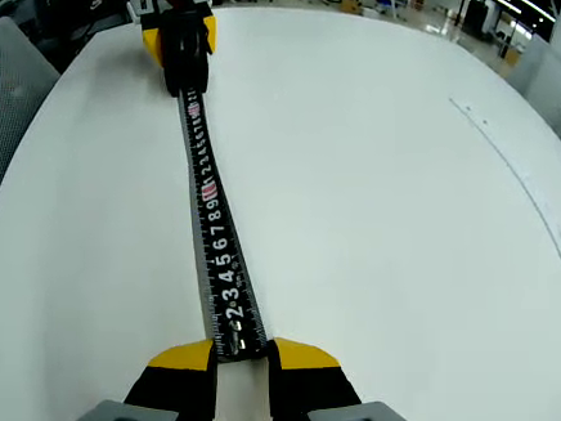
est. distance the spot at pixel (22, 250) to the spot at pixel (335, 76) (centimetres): 35.2
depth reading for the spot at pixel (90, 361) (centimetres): 10.4
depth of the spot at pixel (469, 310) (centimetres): 14.9
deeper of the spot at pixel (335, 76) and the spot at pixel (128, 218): spot at pixel (335, 76)
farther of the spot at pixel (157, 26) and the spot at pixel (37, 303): spot at pixel (157, 26)
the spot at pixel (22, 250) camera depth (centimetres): 12.7
